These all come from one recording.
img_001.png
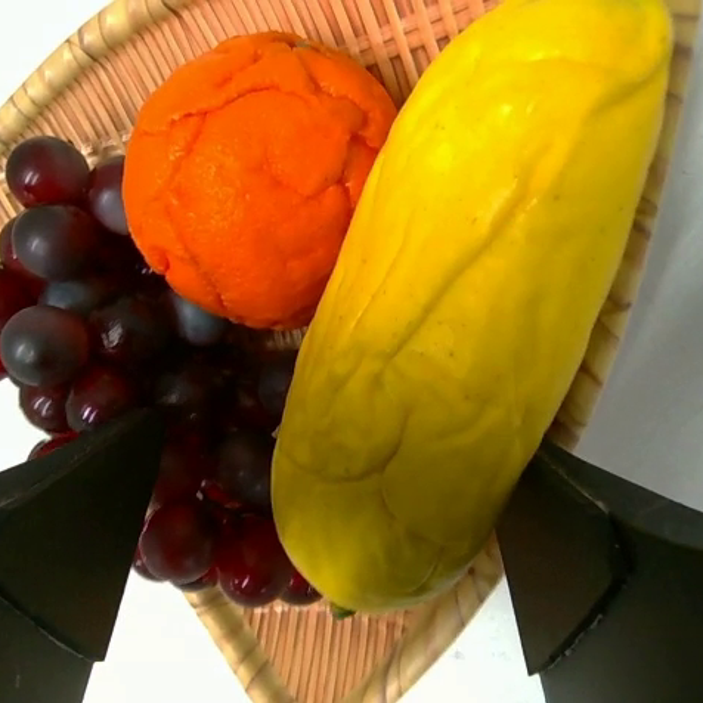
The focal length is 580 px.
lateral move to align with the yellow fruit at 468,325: right 26mm
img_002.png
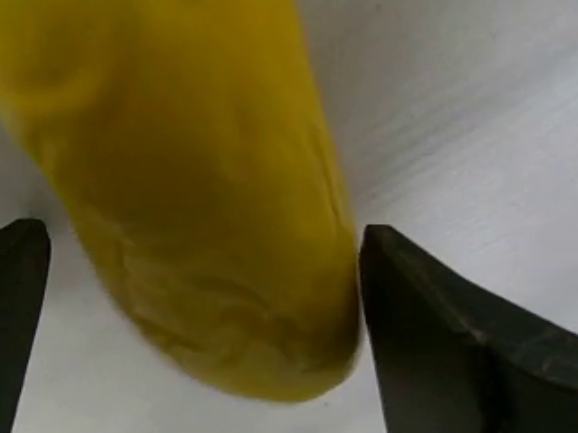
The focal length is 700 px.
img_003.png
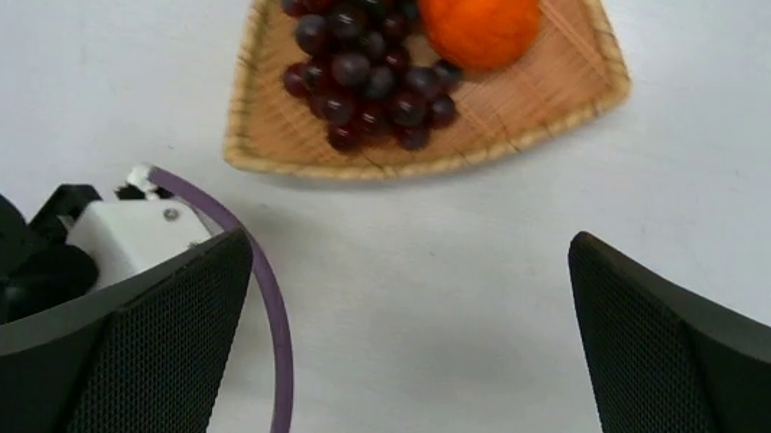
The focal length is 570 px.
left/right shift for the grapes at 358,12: left 32mm
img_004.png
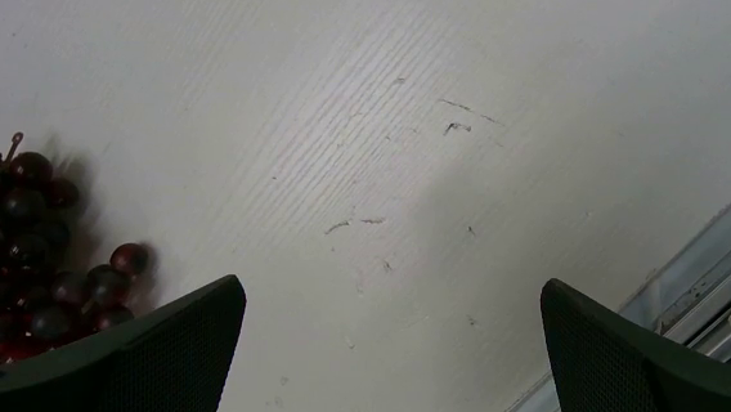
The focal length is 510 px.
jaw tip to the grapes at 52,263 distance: 262mm
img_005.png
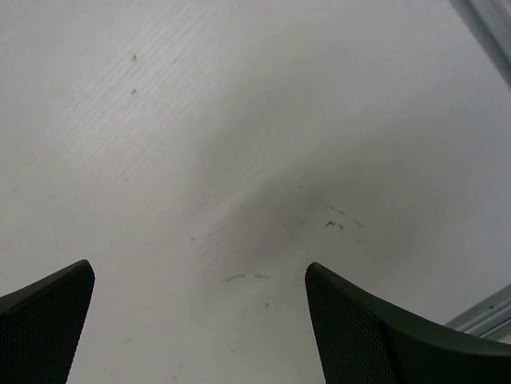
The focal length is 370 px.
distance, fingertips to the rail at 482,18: 243mm
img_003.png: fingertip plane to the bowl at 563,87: 161mm
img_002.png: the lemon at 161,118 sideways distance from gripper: left 4mm
